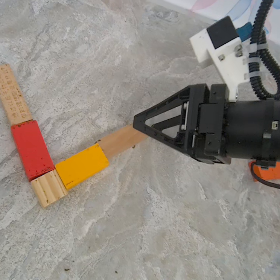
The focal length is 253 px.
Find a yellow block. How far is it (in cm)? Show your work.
Location: (82, 166)
Opposite edges: (60, 178), (104, 154)
Apparent size = √((104 − 60)² + (178 − 154)²) = 50 px
Actual size ≈ 5.8 cm
Distance from the camera = focal length × actual size ÷ apparent size = 253 × 5.8 ÷ 50 = 29.3 cm
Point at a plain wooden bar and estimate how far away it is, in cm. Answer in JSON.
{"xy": [117, 142], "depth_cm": 31.8}
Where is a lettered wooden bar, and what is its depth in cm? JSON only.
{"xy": [10, 93], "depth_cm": 29.4}
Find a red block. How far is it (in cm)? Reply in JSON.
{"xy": [32, 149], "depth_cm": 27.8}
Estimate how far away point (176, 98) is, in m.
0.269
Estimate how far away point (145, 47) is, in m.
0.414
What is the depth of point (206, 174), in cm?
36.1
